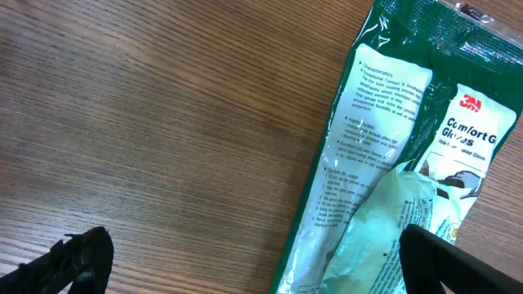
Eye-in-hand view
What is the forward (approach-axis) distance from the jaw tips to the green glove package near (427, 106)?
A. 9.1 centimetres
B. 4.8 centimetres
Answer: A.
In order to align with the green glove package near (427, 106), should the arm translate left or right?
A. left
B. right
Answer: B.
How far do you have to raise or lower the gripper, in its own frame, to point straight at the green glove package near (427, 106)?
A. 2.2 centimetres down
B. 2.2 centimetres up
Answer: B.
